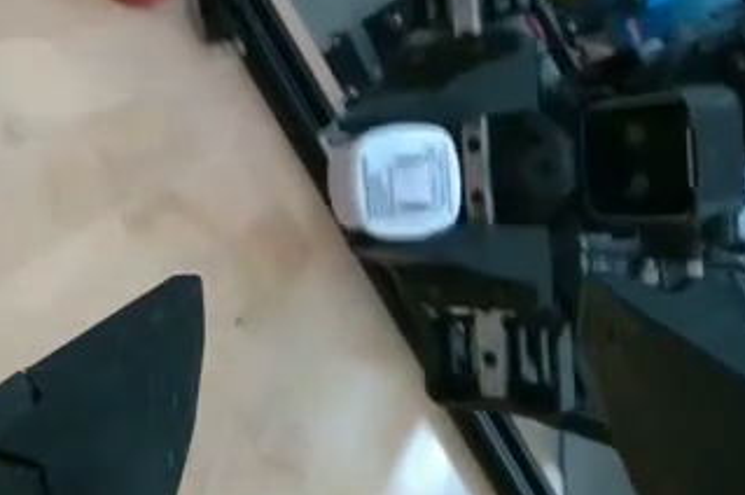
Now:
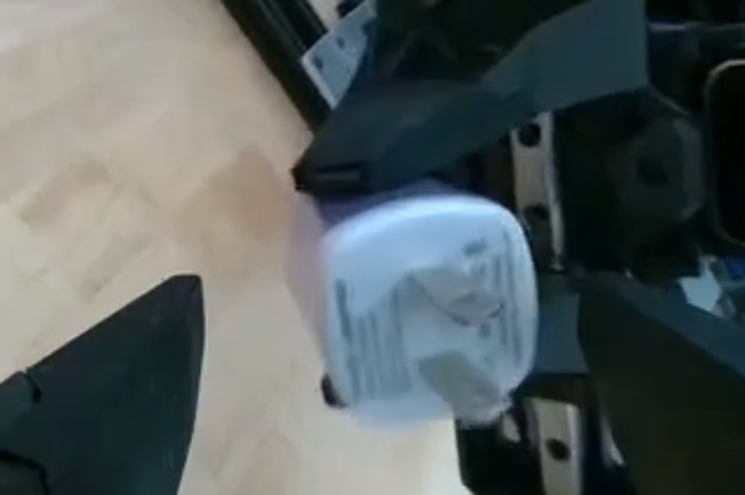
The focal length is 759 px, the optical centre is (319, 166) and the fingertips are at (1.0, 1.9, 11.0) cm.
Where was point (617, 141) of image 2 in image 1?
[525, 151]
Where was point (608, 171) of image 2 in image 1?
[520, 170]
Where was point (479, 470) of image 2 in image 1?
[440, 388]
